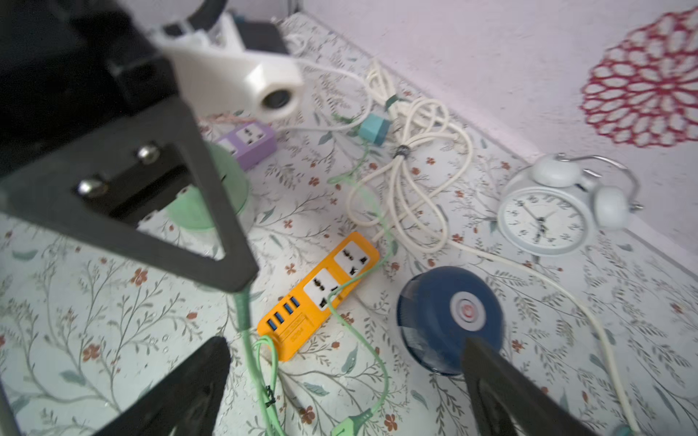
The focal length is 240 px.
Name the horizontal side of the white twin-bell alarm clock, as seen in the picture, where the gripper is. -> Left
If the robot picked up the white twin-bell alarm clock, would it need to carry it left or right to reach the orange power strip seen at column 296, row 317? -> Left
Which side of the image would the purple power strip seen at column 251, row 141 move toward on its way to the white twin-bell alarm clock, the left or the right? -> Right
